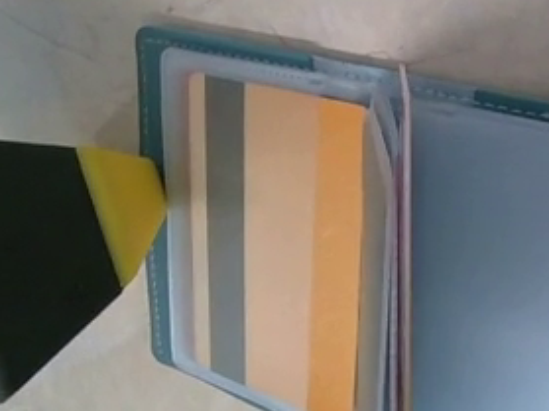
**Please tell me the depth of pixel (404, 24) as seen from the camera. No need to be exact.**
17 centimeters or so.

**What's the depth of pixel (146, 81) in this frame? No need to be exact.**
It's about 22 centimeters away.

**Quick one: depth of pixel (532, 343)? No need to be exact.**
The depth is 16 centimeters.

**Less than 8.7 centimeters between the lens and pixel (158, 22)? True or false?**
False.

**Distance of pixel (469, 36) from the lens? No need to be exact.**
Around 16 centimeters.

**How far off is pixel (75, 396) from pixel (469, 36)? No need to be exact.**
Around 21 centimeters, point to point.

